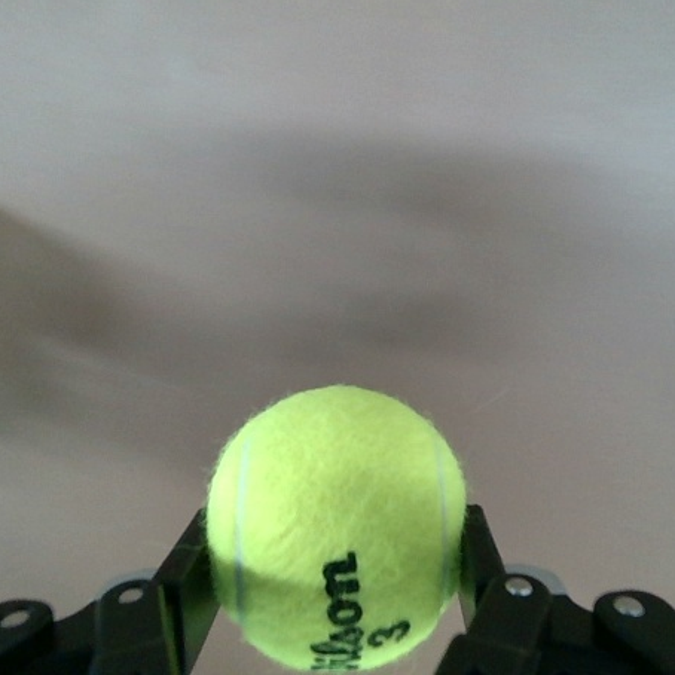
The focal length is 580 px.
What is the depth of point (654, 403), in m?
0.332
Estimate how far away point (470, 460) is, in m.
0.377
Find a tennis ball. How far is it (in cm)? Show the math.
Pixel: (336, 504)
Edge pixels: (207, 527), (461, 527)
Size in the image = 461 - 207 = 254 px
Real size ≈ 5.9 cm
Distance from the camera = focal length * real size / size in the image = 580 * 5.9 / 254 = 13.5 cm
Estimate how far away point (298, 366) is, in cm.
39.7
